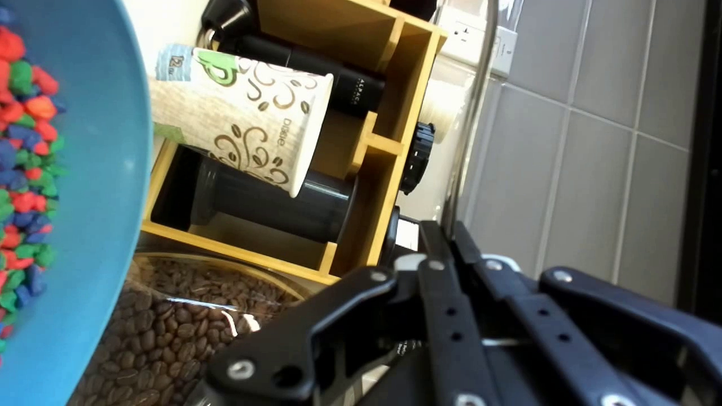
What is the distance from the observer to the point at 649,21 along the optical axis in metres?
0.61

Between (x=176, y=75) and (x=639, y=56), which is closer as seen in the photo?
(x=176, y=75)

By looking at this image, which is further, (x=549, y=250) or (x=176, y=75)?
(x=549, y=250)

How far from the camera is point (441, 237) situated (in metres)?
0.15

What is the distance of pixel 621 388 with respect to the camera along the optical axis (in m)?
0.07

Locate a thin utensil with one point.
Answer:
(473, 118)

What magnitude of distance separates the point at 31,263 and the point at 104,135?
51 millimetres

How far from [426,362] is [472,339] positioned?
0.01 metres

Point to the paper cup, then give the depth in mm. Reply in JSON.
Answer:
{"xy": [243, 123], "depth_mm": 247}

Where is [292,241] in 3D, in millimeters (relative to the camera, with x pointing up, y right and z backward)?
(-36, -69, -400)

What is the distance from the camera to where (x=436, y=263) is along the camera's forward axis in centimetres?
12.8

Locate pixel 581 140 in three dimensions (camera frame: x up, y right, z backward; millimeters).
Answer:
(86, 289, -552)

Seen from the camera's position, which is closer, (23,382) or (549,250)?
(23,382)

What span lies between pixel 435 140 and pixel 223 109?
239 mm

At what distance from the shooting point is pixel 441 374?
7.4cm

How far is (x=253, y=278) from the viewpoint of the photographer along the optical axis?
28.9 centimetres

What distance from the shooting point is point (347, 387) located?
0.11m

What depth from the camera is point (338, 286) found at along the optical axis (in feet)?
0.38

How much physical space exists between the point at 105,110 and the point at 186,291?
130 mm
